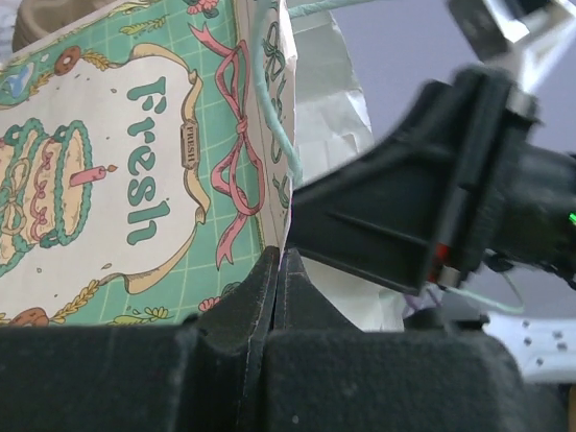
How far off is pixel (x=483, y=194) from whoever took this picture, in centimetres?
=> Roughly 17.0 centimetres.
In this photo, does pixel (x=185, y=293) lie less than 30 centimetres from the point the shot was taken from?
=> Yes
Which is farther away in this picture, pixel (x=575, y=403) or pixel (x=483, y=90)?
=> Pixel (x=575, y=403).
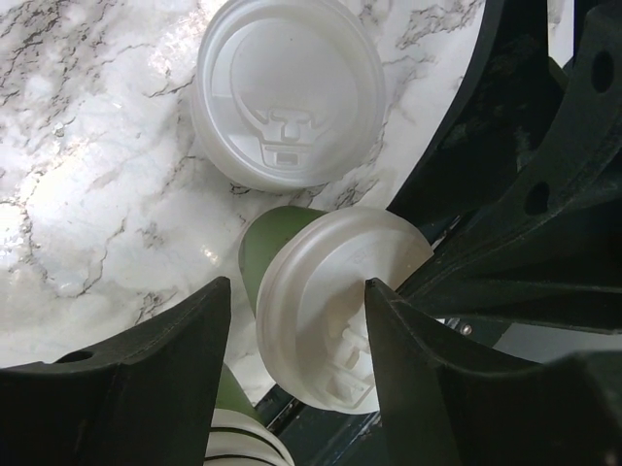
How far off is pixel (x=161, y=307) from whoever took this picture, in centimetres?
=> Roughly 24.5 centimetres.
In this photo, does pixel (x=386, y=136) lie less than 60 centimetres from the point the shot was taken from?
=> Yes
Which is farther away in this picture, pixel (x=553, y=349) or pixel (x=561, y=268)?
=> Pixel (x=553, y=349).
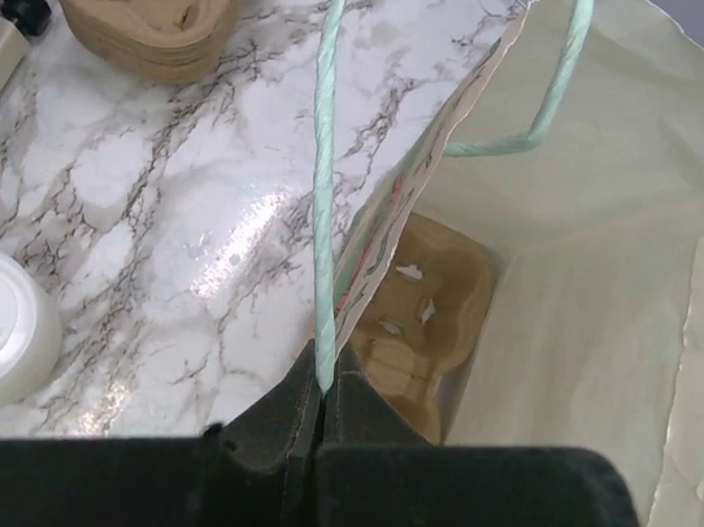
How far off is pixel (x=603, y=165) from whoever took this picture, in centimetres?
=> Roughly 22.9 centimetres.
In this photo, does pixel (x=138, y=395) lie less than 50 centimetres from the point the shot was taken from?
=> Yes
Which is farther away in this picture, pixel (x=374, y=90) or pixel (x=188, y=194)?
=> Pixel (x=374, y=90).
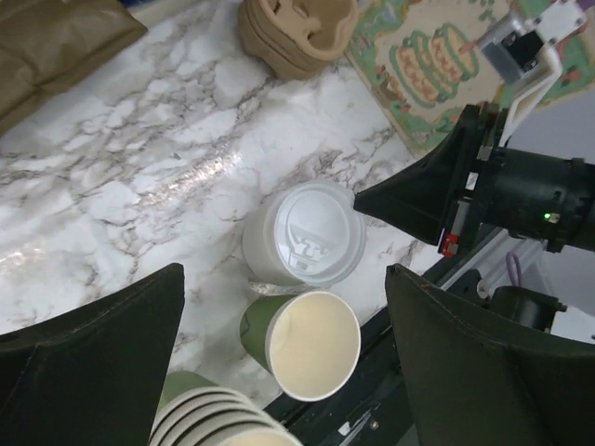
How far off is pixel (x=30, y=409) from whoever took this picture, in centimetres?
=> Roughly 6.5 centimetres.
In this photo, does pixel (x=134, y=363) lie less than 20 centimetres from the point the shot was taken from?
=> Yes
Which is farther away in this picture, pixel (x=33, y=391) or pixel (x=125, y=190)?
=> Pixel (x=125, y=190).
